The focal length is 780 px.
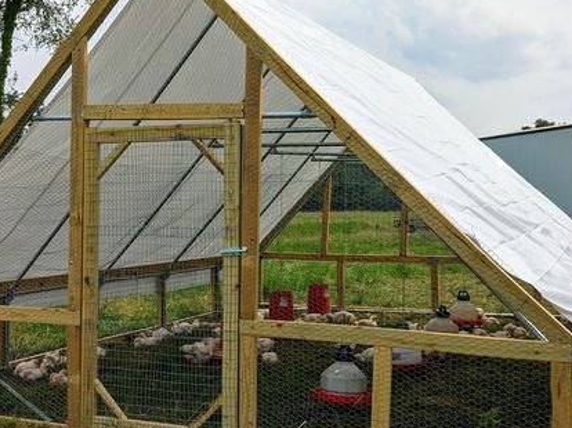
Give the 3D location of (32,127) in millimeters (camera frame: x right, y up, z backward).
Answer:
(-1446, 492, -4408)

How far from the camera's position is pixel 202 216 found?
670 cm

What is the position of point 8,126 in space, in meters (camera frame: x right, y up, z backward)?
(-1.54, 0.49, -4.29)

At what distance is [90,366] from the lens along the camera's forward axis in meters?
4.17

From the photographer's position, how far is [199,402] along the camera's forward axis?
489 centimetres

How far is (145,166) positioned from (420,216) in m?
2.37

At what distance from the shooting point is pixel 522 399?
5.32m

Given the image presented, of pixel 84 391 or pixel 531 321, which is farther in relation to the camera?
pixel 84 391

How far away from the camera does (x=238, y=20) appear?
3.79 m

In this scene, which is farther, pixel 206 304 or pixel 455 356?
pixel 206 304

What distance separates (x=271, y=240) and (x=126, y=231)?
286 centimetres

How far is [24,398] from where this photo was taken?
16.0 ft

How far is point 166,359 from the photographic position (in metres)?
6.18

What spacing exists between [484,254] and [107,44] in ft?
7.68

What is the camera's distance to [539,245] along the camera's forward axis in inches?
183

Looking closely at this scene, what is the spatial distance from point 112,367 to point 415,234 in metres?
4.71

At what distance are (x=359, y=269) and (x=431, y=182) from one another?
25.3 feet

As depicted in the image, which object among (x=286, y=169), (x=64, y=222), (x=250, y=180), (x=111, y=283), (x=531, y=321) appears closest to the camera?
(x=531, y=321)

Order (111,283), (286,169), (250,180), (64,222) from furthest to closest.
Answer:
(286,169) > (111,283) > (64,222) > (250,180)

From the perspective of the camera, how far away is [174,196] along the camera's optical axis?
6.03 meters

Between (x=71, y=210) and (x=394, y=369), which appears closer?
(x=71, y=210)

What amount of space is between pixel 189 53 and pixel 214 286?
3.33 meters

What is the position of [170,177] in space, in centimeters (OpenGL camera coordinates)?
(-84, 26, -561)
